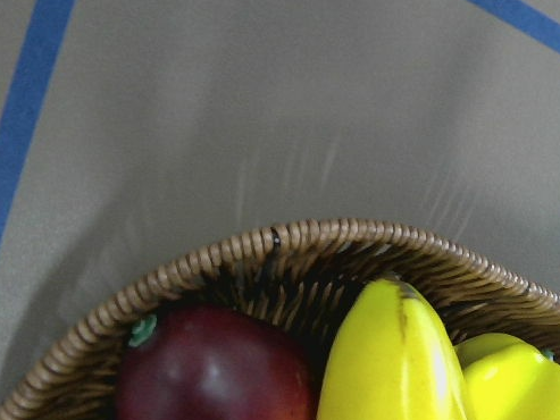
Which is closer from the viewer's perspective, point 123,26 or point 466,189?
point 123,26

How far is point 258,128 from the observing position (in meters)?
0.194

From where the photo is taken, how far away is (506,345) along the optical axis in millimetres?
211

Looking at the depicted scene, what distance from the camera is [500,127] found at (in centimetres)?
22.3

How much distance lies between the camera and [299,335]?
0.692 ft

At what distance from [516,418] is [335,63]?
0.151 m

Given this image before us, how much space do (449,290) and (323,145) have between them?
0.075 metres

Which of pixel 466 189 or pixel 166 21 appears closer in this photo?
pixel 166 21

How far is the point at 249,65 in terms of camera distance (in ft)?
0.608

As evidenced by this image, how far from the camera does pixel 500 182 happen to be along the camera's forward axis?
23.2 cm

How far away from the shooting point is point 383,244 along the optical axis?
17.7 centimetres

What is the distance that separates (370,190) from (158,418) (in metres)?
0.117

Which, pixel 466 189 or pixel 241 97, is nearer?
pixel 241 97

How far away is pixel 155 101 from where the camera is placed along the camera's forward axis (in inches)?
7.11

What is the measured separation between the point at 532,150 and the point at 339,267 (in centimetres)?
11.0

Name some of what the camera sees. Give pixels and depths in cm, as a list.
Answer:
- red apple (212, 392): 15.6 cm
- banana (393, 383): 14.3 cm
- yellow-green fruit (518, 392): 19.9 cm

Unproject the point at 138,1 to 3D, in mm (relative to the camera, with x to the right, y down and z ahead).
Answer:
(-46, -67, 169)

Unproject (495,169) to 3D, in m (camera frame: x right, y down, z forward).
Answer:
(0.096, -0.018, 0.229)
